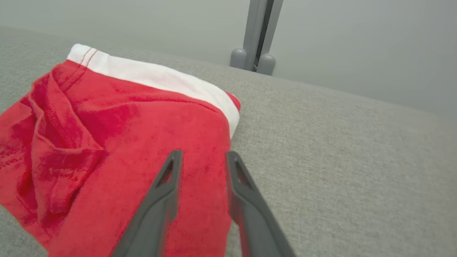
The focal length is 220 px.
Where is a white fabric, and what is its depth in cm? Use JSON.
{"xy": [150, 74], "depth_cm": 18.5}
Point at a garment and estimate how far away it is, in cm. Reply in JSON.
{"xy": [65, 159], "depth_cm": 11.8}
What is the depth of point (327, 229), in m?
0.147
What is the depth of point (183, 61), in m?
0.299
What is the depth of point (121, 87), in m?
0.175
